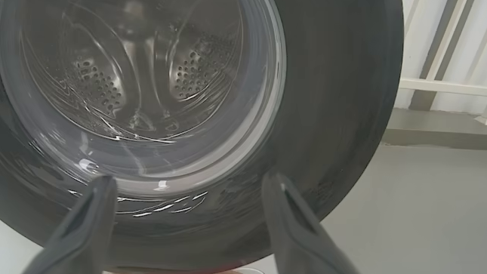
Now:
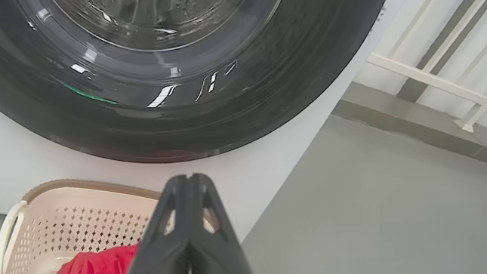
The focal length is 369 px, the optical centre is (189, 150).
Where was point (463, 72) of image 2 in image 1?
[467, 70]
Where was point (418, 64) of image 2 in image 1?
[420, 74]
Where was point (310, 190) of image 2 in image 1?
[348, 225]
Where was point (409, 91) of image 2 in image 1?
[420, 101]
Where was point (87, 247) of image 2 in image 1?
out of view
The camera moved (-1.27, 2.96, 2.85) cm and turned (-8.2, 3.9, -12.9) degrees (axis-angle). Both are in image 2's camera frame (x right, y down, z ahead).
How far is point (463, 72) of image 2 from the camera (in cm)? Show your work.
In image 1: (467, 70)
Lens distortion: too large to triangulate
Estimated depth ≈ 143.8 cm
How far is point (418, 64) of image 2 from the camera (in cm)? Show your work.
In image 1: (420, 74)
Lens distortion: small
With the camera's turn undone = (420, 74) rotated by (8.2, -3.9, 12.9) degrees = (409, 73)
Shift in x = 409 - 418 = -9 px, too small to triangulate
Estimated depth ≈ 144.3 cm
